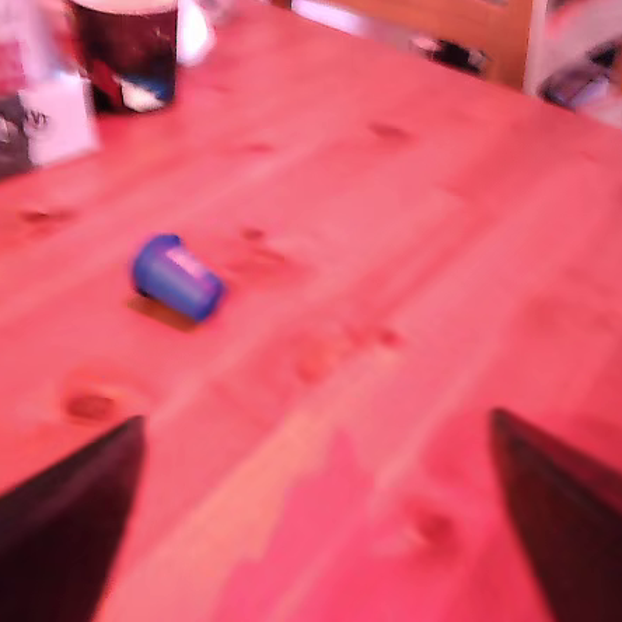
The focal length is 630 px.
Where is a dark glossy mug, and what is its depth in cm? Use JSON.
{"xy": [123, 11], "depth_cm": 43.5}
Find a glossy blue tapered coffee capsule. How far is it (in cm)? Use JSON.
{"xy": [167, 275], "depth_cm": 31.0}
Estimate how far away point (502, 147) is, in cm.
49.6
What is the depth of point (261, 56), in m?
0.596
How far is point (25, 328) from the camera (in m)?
0.311
